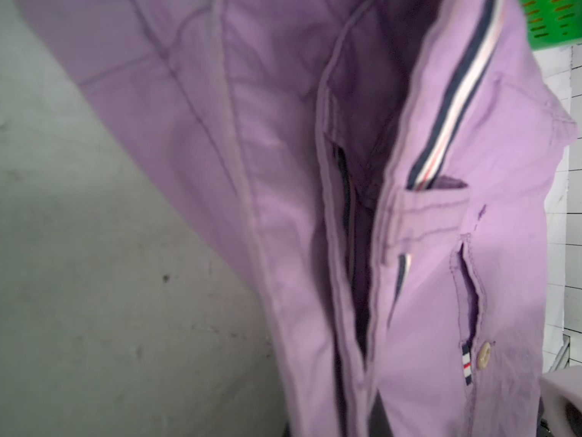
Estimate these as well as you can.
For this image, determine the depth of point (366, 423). 2.4in
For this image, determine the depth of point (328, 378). 2.7in
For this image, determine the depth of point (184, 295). 3.0in
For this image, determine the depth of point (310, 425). 2.4in
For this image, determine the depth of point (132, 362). 2.8in
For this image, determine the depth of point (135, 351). 2.8in
